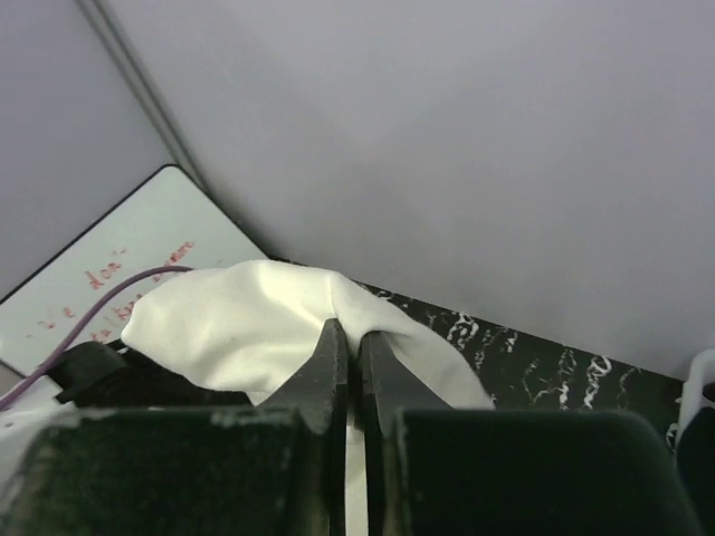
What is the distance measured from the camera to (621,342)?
0.628m

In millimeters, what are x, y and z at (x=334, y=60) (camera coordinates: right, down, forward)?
(-31, -243, 500)

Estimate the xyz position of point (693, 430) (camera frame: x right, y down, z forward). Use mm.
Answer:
(367, 175, 479)

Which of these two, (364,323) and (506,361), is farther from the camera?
(506,361)

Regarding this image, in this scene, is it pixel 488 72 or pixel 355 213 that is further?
pixel 355 213

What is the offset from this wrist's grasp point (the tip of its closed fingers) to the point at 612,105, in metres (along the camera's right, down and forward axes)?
(0.228, -0.170, 0.242)

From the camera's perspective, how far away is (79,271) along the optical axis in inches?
27.21

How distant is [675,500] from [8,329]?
808 mm

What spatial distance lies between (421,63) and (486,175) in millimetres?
151

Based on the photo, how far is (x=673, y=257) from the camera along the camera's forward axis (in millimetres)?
481

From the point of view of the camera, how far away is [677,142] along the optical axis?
1.273 feet

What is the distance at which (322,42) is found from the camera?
0.489 metres

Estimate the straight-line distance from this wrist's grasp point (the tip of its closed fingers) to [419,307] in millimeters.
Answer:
665

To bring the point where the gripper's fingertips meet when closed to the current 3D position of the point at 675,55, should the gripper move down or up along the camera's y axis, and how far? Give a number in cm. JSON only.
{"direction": "up", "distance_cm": 19.1}

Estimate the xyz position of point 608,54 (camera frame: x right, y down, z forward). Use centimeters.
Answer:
(20.6, -18.3, 36.2)

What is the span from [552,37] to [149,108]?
24.88 inches

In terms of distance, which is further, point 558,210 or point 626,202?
point 558,210

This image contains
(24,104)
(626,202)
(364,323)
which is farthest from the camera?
(24,104)

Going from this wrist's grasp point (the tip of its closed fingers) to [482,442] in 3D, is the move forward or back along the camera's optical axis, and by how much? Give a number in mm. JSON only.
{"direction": "back", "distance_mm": 117}

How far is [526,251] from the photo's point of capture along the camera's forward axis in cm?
58.4

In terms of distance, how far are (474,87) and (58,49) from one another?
0.577 m

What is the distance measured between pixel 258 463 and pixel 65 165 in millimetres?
781

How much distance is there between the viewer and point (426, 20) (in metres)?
0.414

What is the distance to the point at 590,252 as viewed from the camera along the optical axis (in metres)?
0.533

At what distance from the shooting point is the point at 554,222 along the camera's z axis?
52.4 centimetres

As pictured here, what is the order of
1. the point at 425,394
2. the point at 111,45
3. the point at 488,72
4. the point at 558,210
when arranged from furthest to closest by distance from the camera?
the point at 111,45
the point at 558,210
the point at 488,72
the point at 425,394

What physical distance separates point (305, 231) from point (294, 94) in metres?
0.304
